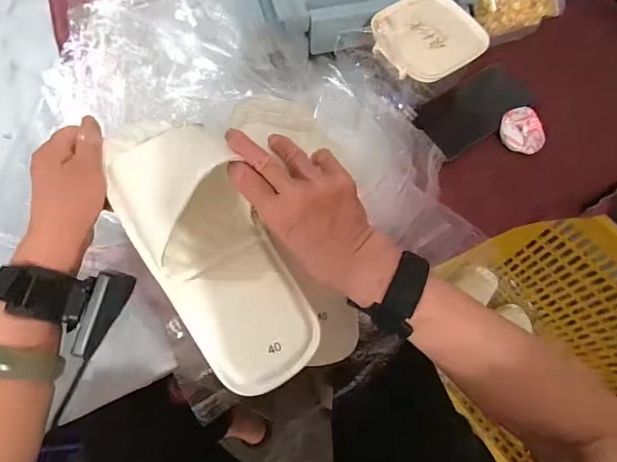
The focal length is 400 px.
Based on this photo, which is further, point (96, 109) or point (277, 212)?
point (96, 109)

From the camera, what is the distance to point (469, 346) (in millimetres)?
294

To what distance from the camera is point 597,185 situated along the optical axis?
0.704 meters

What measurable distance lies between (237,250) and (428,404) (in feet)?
1.103

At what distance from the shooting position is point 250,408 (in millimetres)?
979

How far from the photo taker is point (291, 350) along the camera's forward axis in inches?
12.03

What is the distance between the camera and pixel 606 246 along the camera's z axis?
0.807 meters

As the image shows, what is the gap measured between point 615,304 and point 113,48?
1.095m

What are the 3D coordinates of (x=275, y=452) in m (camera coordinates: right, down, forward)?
(-0.079, 0.537, 0.974)

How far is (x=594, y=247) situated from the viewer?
0.851m

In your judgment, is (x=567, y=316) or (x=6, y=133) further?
(x=567, y=316)

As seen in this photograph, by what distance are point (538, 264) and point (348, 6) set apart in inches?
33.75

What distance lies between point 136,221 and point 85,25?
0.375 meters

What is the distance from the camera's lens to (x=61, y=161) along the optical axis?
1.070 feet

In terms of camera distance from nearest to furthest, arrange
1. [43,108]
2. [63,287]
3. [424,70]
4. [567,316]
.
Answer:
[63,287] < [424,70] < [43,108] < [567,316]

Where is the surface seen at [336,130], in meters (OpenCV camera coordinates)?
(0.030, -0.109, 0.438)

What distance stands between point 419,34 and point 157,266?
37.8 centimetres

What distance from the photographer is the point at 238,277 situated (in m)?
0.325

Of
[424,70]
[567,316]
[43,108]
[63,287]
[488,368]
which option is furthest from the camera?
[567,316]

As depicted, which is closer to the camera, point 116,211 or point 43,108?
point 116,211

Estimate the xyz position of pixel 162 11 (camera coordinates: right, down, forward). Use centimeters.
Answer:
(-19.6, -29.4, 53.7)

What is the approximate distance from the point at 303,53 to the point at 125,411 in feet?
1.651

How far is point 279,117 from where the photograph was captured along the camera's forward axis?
0.438m
